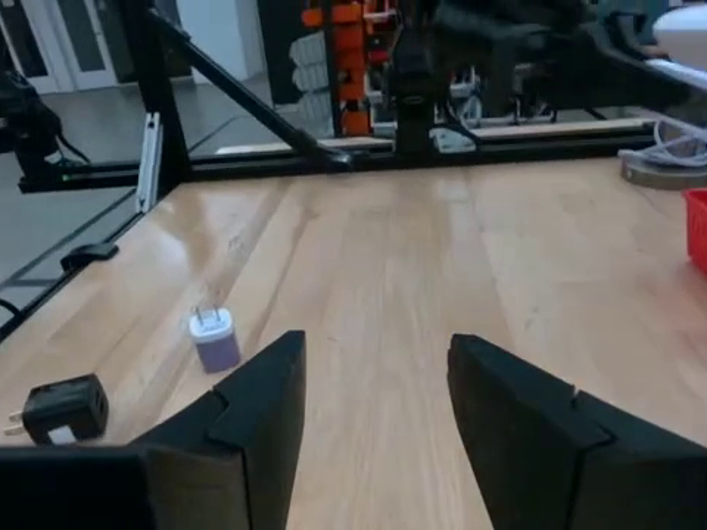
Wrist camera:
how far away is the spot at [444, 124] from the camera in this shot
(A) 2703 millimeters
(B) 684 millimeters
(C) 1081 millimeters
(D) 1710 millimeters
(B)
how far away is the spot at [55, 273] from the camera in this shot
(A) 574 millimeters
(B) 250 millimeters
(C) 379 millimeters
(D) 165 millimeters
(A)
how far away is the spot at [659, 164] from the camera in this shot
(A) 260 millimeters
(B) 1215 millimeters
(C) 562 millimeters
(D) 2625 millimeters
(C)
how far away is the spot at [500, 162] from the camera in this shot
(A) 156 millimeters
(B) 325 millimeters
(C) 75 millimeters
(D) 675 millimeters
(D)
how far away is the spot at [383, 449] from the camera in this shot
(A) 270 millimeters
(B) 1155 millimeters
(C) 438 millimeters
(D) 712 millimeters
(A)
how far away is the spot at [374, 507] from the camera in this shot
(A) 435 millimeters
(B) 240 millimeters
(B)
